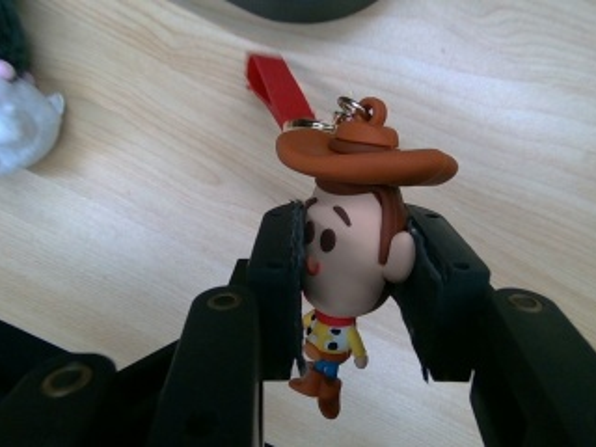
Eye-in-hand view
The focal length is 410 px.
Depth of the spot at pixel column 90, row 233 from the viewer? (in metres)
Somewhere near 0.246 m.
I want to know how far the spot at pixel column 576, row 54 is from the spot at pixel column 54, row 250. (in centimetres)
Best guess: 32.4 cm.
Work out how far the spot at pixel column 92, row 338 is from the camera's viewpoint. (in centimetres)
The spot at pixel column 92, row 338 sits about 25.1 cm away.
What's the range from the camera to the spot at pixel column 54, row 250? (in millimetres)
I'd say 248 mm.
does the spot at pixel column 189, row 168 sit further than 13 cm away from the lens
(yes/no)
Yes.
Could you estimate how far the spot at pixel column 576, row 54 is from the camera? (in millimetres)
Depth: 221 mm.
